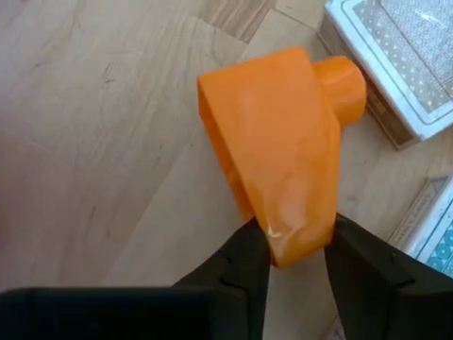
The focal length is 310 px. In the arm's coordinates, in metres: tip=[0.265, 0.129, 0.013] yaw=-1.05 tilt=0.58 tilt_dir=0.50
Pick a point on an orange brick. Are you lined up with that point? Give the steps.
Orange brick: pixel (275, 151)
Spot straight below the gripper: (295, 224)
Offset right in the picture: about -0.008 m
Offset up in the picture: about 0.021 m
Picture right, in the arm's axes = (cos(yaw), sin(yaw)) = (cos(-1.05), sin(-1.05)) = (0.498, -0.867)
Picture up, in the arm's axes = (-sin(yaw), cos(yaw)) = (0.867, 0.498)
Move = offset right * picture right + offset up * picture up = -0.008 * (0.498, -0.867) + 0.021 * (0.867, 0.498) = (0.014, 0.017) m
Goal = tip + move = (0.265, 0.129) + (0.014, 0.017) = (0.279, 0.146) m
Length of the move = sqrt(0.014^2 + 0.017^2) = 0.022 m
Lined up (within 0.02 m)? 0.022 >= 0.02, so no
